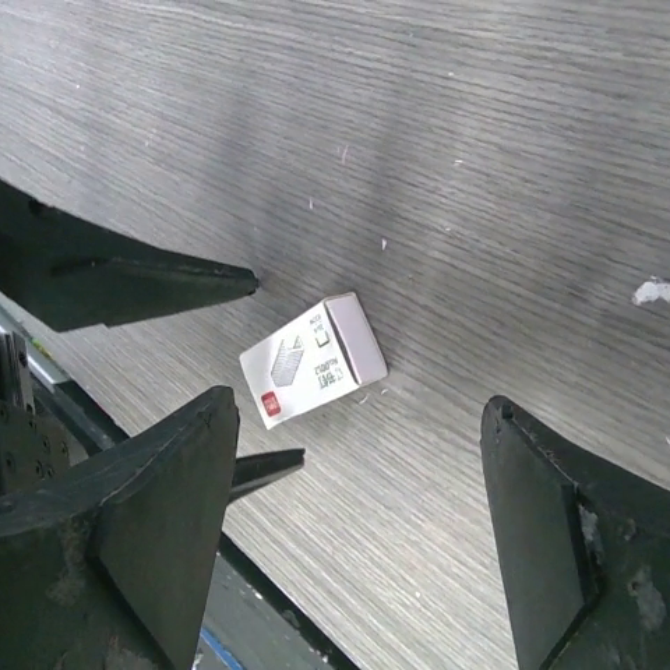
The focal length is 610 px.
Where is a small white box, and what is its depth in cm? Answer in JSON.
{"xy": [318, 359], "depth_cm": 20.1}
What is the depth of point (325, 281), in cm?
21.4
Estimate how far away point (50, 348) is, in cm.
39.4
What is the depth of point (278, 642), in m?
0.285
